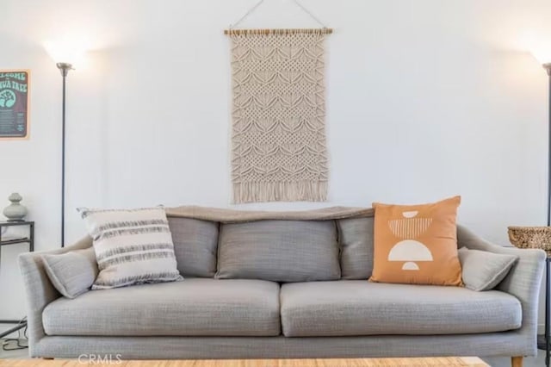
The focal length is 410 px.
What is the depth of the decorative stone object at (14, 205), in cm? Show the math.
Edges: (15, 192), (15, 220)
Real size ~ 18.1 cm
Size in the image = 220 - 192 = 28 px
Depth = focal length * real size / size in the image = 410 * 18.1 / 28 = 265.0 cm
